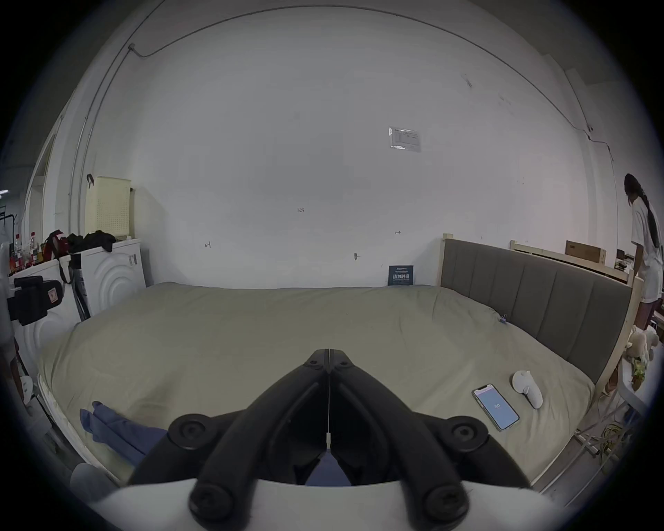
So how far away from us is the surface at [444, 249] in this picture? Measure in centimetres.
The surface at [444, 249] sits about 112.5 cm away.
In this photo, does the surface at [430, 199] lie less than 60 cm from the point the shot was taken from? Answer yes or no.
no
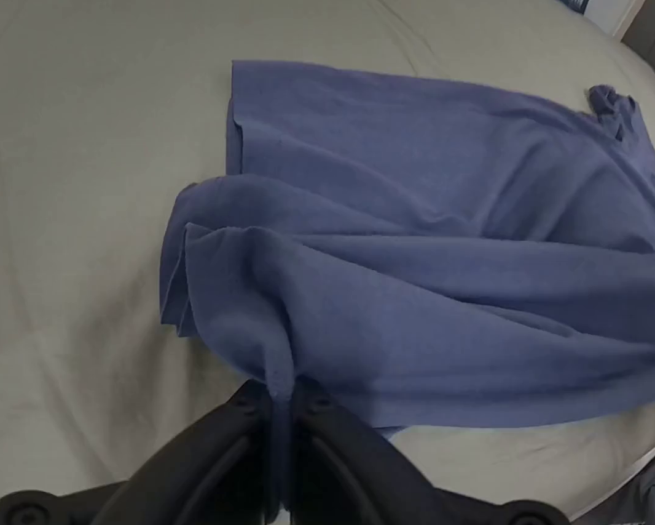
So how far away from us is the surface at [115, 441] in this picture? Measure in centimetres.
The surface at [115, 441] sits about 11.5 cm away.
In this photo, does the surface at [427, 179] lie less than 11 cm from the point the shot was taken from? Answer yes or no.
no
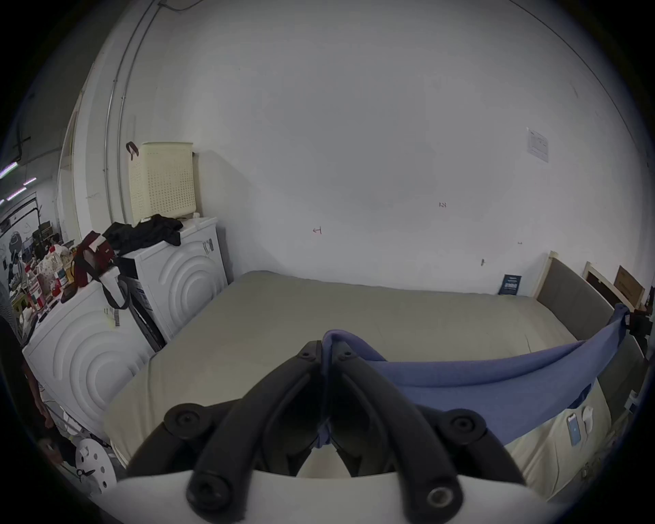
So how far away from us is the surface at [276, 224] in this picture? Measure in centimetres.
The surface at [276, 224] sits about 105.6 cm away.
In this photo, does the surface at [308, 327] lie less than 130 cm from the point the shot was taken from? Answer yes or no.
yes
